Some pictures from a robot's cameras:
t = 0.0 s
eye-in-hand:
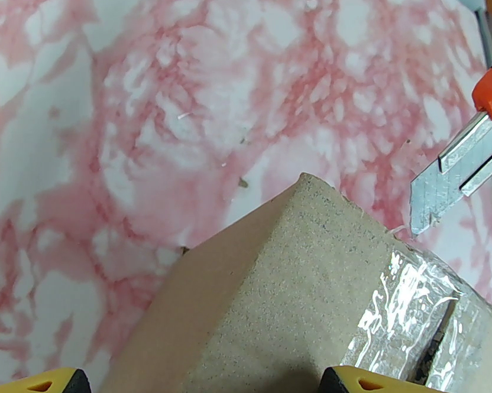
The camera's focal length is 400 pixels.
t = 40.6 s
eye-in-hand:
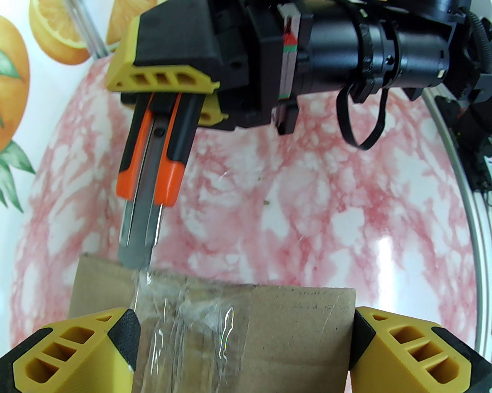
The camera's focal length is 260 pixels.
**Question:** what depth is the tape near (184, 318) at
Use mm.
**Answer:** 96

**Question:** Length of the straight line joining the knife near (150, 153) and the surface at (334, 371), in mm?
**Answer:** 124

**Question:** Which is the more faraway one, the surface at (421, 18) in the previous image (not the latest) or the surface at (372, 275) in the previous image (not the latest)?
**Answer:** surface at (421, 18) in the previous image (not the latest)

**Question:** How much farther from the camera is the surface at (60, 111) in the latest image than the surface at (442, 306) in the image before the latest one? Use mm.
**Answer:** 314

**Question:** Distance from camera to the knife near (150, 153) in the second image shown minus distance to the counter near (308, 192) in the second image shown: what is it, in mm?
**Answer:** -174

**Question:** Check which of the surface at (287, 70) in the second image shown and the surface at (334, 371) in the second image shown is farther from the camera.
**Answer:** surface at (287, 70) in the second image shown

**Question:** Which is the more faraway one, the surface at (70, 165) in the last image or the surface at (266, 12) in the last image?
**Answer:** surface at (70, 165) in the last image

